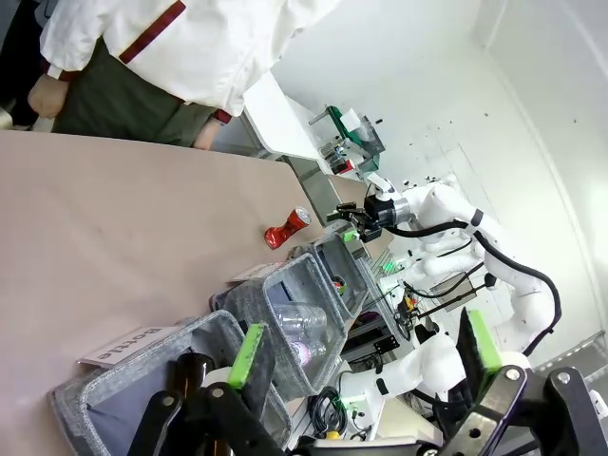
Input: Camera-to-spot at [188, 163] range?
Output: 27.7 inches
Input: Camera-to-spot at [223, 390] range?
Output: 3.7 inches
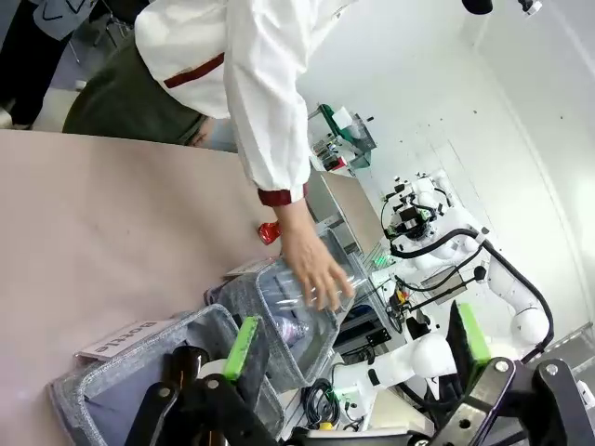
Input: Camera-to-spot at [442, 175] range?
Output: 130.5 inches
Input: Camera-to-spot at [200, 251] range?
Output: 24.3 inches
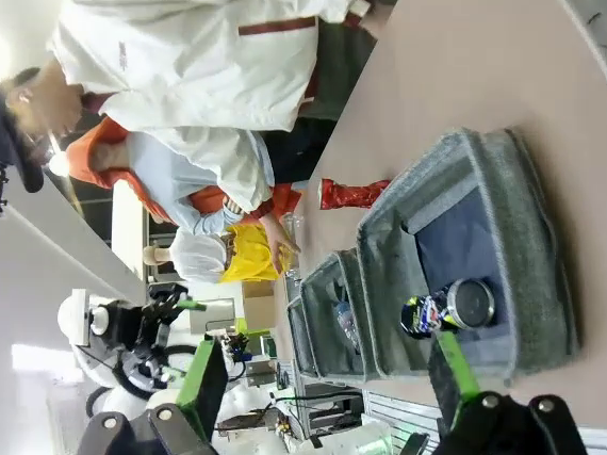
Input: Camera-to-spot at [513, 449] range?
Output: 3.2 inches
Input: Camera-to-spot at [39, 336] range?
Output: 91.1 inches
